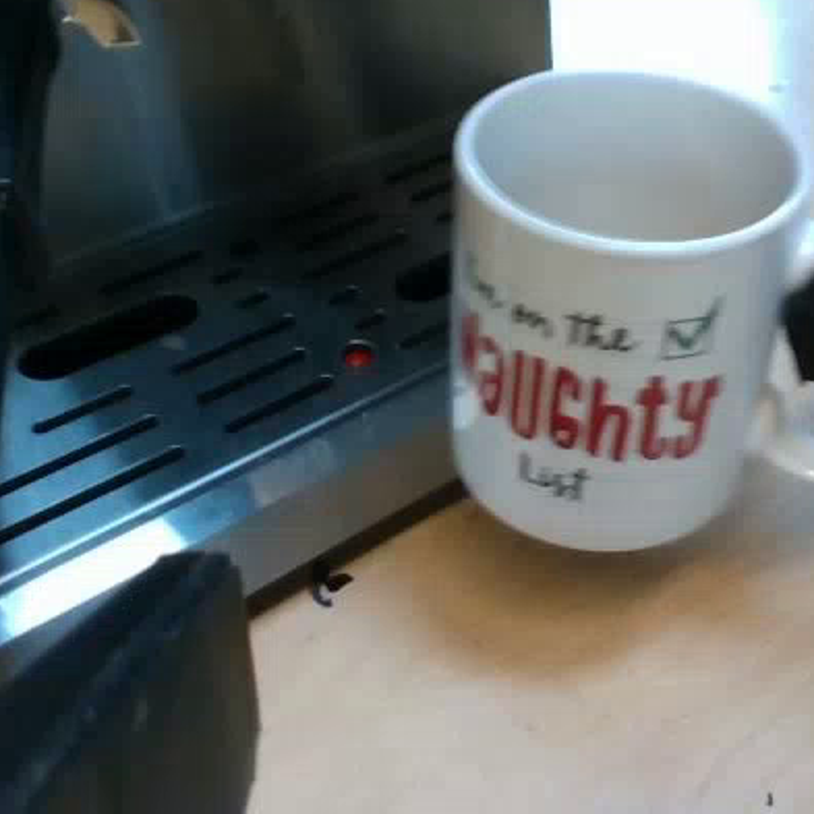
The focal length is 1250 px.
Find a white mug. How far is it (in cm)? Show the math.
Position in the image: (570, 442)
Edge pixels: (466, 483), (753, 103)
Span in the image = sqrt((753 - 466)**2 + (483 - 103)**2) = 476 px
Physical span ~ 12.0 cm
Depth = focal length * physical span / span in the image = 1250 * 12.0 / 476 = 31.5 cm
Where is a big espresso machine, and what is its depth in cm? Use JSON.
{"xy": [187, 48], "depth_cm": 39.6}
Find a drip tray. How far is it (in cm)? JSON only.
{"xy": [228, 384], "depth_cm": 37.6}
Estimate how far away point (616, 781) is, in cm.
35.0
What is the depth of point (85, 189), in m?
0.399
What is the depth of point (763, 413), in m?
0.314
